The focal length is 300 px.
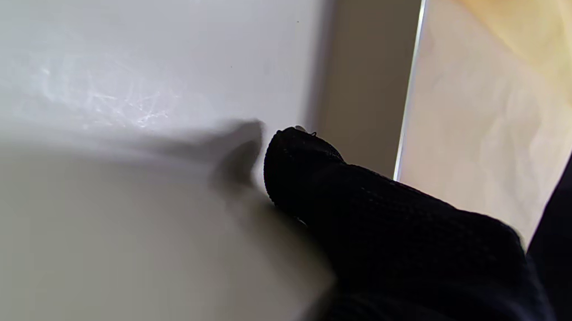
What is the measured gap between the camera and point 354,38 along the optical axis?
154 mm

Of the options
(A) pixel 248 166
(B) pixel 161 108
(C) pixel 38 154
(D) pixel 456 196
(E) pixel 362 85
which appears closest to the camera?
(C) pixel 38 154

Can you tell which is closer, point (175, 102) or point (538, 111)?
point (175, 102)

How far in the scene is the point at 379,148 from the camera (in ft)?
0.47

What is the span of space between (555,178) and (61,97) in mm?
1017

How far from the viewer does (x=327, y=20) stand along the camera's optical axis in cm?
15.4

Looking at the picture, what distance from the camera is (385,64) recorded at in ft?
0.48

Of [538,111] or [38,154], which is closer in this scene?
[38,154]

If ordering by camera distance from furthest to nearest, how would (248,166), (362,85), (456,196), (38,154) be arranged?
(456,196) → (362,85) → (248,166) → (38,154)

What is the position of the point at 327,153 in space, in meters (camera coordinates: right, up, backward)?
(0.012, 0.002, -0.090)

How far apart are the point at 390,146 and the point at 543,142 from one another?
2.856 ft

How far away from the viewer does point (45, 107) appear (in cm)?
8.0

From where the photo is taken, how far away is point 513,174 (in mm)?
748

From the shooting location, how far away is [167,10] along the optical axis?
0.10m

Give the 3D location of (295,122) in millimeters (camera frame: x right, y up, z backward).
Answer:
(4, 17, -144)

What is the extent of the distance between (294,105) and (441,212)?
91mm

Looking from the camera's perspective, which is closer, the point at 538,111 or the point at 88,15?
the point at 88,15

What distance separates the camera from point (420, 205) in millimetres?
67

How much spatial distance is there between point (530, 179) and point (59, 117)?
0.93 meters

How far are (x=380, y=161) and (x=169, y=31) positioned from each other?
101 millimetres

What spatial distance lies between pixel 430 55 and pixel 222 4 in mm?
687

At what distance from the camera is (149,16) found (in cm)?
9.7

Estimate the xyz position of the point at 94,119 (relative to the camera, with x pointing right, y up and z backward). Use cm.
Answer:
(-5.9, 1.3, -8.8)
